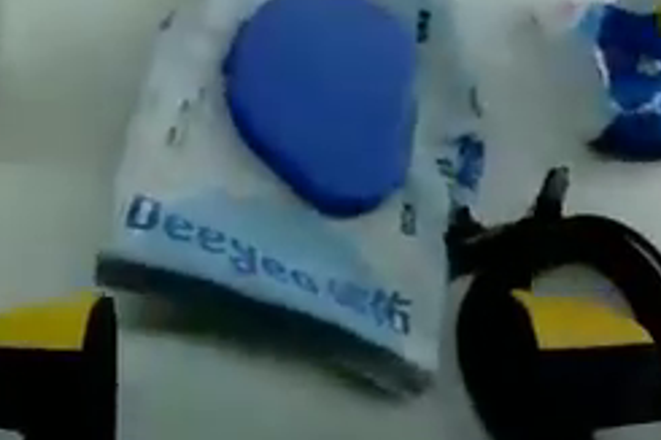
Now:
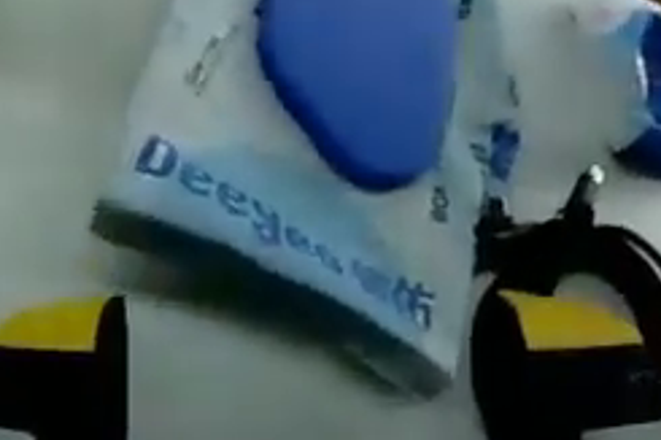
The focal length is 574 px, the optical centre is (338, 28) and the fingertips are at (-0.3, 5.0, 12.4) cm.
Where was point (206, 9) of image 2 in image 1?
[175, 76]
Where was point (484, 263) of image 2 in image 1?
[458, 267]
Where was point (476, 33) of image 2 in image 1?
[434, 54]
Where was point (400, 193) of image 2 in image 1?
[369, 214]
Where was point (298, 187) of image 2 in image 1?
[272, 222]
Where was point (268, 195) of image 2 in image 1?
[244, 233]
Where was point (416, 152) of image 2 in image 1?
[383, 175]
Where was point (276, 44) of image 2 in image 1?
[243, 96]
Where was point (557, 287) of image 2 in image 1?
[535, 280]
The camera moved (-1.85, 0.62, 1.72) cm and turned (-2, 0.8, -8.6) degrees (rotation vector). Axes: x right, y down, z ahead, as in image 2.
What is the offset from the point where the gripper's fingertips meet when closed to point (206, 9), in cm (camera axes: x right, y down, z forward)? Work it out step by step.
Match in image 1: (175, 76)
Lens distortion: too large to triangulate
Depth by eye ≈ 16.7 cm
Right of the camera = (x − centre x) × depth ÷ focal length = (206 − 338) × 16.7 ÷ 574 = -3.8 cm
Down from the camera = (y − centre y) × depth ÷ focal length = (9 − 28) × 16.7 ÷ 574 = -0.6 cm
Offset = (right, down, depth) − fingertips = (-3.8, -0.6, 16.7) − (-0.3, 5.0, 12.4) = (-3.5, -5.6, 4.3) cm
Between the fingers? no
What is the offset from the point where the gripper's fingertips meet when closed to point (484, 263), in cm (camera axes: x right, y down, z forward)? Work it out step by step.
Match in image 1: (458, 267)
Lens distortion: significant, but it mostly cancels in the depth
With the camera's turn undone = (458, 267) rotated by (2, -0.8, 8.6) degrees = (413, 258)
Shift in x = 413 − 484 = -71 px
Pixels from centre = 413 − 338 = 75 px
Depth = (focal length × move right − pixels from centre × move ahead) ÷ shift = (574 × (-1.85) − 75 × 1.72) ÷ (-71) = (-1061.9 − 129) ÷ (-71) = -1190.9 ÷ (-71) = 16.8 cm
Right of the camera ≈ 4.7 cm
Down from the camera ≈ 7.5 cm
Offset = (right, down, depth) − fingertips = (4.7, 7.5, 16.8) − (-0.3, 5.0, 12.4) = (5.0, 2.5, 4.4) cm
Between the fingers? no
